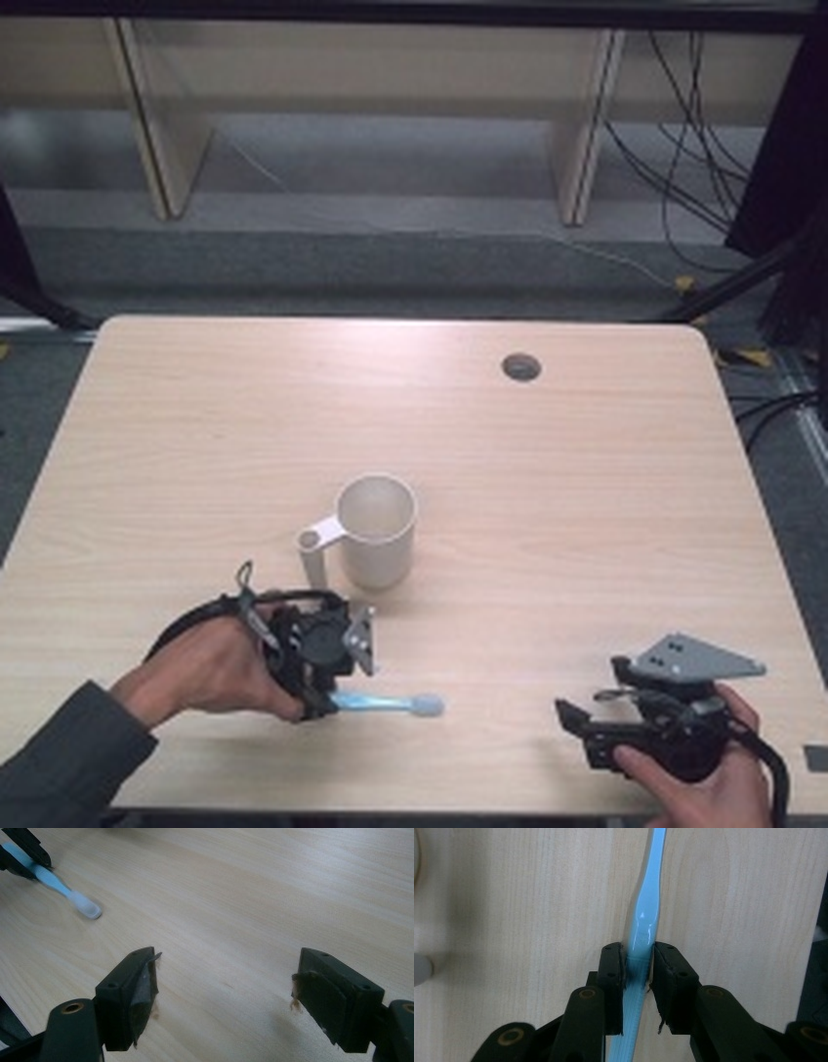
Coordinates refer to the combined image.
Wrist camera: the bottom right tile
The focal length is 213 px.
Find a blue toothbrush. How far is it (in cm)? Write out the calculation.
Position in the image: (643, 925)
Edge pixels: (627, 943), (651, 947)
Size in the image = √((651 - 627)² + (947 - 943)²) = 24 px
Actual size ≈ 1.0 cm
Distance from the camera = focal length × actual size / size in the image = 213 × 1.0 / 24 = 8.9 cm
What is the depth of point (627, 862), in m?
0.10
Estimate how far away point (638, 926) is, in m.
0.09
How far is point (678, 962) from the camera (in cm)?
7.6
